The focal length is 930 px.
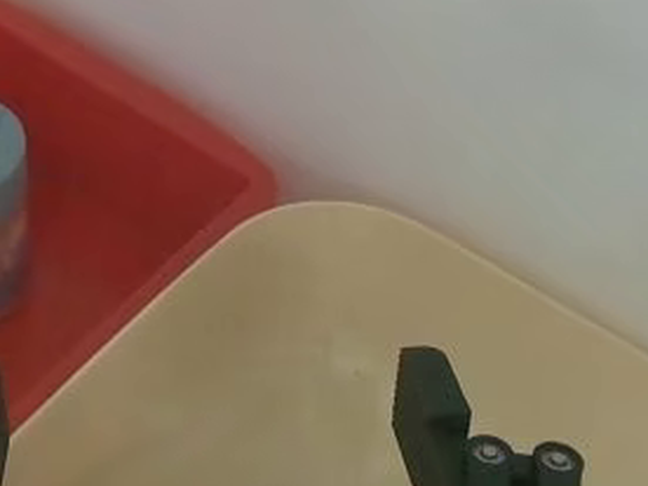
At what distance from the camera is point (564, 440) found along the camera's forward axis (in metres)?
0.326

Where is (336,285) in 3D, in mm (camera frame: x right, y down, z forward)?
(4, 15, 335)

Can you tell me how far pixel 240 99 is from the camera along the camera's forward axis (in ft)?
1.143

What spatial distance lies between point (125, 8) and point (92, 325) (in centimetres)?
12.5

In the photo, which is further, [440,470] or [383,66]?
[383,66]

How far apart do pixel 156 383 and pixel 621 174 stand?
0.155 metres

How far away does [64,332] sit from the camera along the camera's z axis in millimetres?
340

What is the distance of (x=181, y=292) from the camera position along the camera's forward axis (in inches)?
11.11

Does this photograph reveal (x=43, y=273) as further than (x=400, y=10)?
Yes

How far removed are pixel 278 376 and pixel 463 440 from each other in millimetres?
188

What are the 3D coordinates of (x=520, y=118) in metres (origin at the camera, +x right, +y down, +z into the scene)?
(0.058, -0.038, 0.292)

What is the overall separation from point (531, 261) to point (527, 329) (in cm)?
2.3

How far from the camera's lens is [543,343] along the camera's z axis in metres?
0.310

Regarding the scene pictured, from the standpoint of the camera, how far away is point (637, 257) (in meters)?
0.298

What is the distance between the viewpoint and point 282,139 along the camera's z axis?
348mm

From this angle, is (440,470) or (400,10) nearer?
(440,470)

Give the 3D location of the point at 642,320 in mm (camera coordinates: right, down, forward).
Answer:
(97, 24, 308)

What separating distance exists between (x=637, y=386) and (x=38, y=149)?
240 mm

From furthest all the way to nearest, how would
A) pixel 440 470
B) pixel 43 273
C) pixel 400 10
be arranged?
pixel 43 273, pixel 400 10, pixel 440 470

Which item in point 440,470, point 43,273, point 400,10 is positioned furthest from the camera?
point 43,273

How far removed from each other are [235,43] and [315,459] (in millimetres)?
152

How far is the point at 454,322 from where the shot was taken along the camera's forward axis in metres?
0.324

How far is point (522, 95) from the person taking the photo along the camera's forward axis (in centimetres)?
28.8
